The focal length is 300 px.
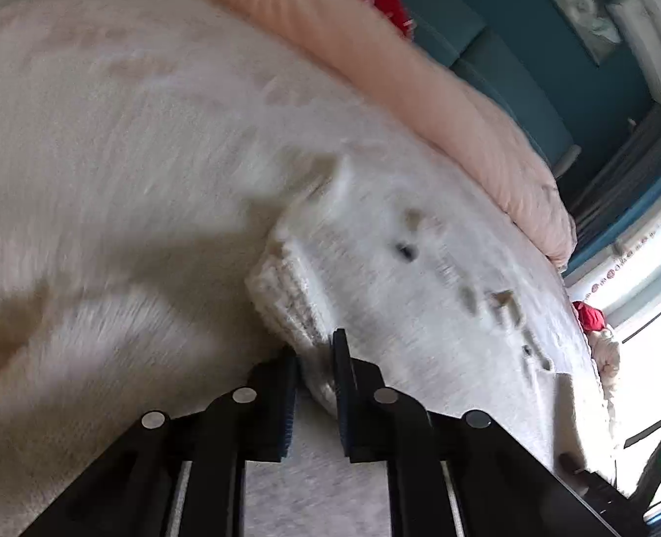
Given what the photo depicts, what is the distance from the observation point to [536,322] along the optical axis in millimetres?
436

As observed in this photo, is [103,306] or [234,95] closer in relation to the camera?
[103,306]

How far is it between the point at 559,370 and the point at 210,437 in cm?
58.5

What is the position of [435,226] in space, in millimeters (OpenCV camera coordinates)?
(120, -48, 331)

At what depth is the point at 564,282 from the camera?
1584 mm

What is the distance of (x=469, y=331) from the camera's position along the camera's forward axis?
9.60 inches

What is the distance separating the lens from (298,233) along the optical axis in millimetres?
174

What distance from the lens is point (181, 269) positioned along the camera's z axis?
0.12 meters

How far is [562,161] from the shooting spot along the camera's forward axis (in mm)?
1431

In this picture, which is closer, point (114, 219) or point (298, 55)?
point (114, 219)

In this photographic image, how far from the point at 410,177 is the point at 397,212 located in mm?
126

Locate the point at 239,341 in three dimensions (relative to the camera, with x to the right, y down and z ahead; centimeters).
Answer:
(-3.7, 3.0, 11.7)

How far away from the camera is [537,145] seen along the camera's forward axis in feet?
4.56

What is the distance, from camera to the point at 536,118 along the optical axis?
1.31m

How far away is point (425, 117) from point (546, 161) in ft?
4.65

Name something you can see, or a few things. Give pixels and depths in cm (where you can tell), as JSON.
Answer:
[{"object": "peach quilt", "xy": [366, 53], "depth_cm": 52.8}, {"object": "pale pink plush blanket", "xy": [70, 161], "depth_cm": 10.0}, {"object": "white knit garment", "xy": [415, 274], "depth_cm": 23.6}, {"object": "teal wall", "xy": [566, 75]}]

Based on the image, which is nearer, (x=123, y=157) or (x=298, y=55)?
(x=123, y=157)

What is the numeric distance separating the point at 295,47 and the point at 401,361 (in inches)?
24.31
